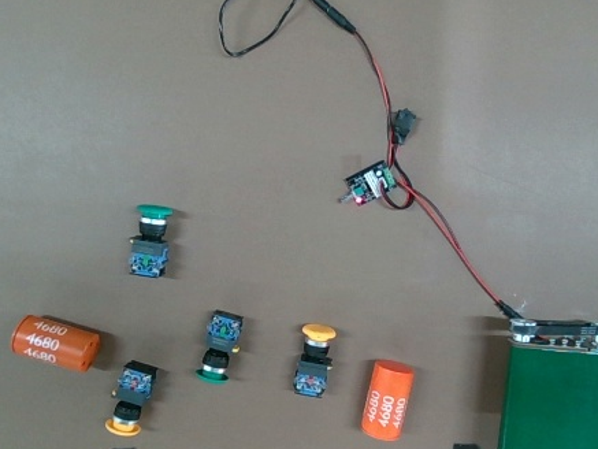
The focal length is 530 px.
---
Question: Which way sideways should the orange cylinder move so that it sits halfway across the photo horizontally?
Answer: right

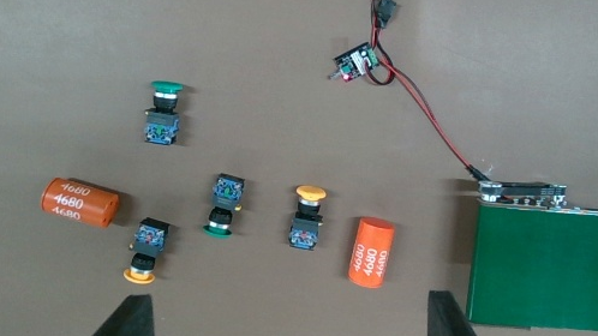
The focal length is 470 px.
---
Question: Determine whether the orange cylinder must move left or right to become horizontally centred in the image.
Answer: right

